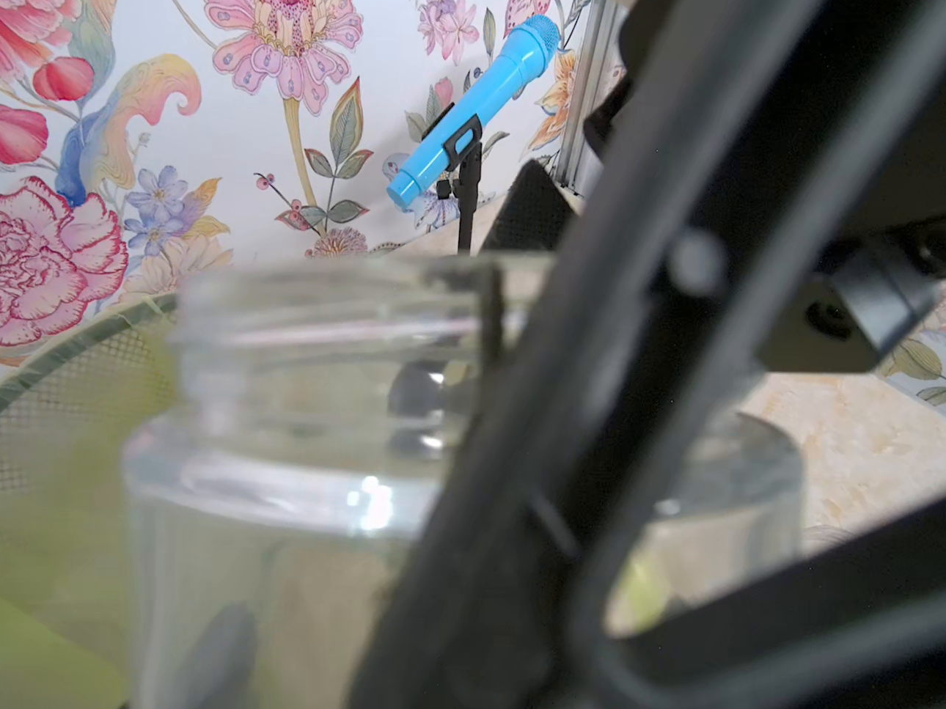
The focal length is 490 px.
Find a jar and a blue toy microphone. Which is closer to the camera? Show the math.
Jar: pixel (252, 662), depth: about 9.8 cm
Blue toy microphone: pixel (531, 45), depth: about 48.9 cm
Comparison: 9.8 < 48.9
Closer to the camera: jar
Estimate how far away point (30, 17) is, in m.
0.332
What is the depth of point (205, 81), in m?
0.425
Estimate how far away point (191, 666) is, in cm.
7.4
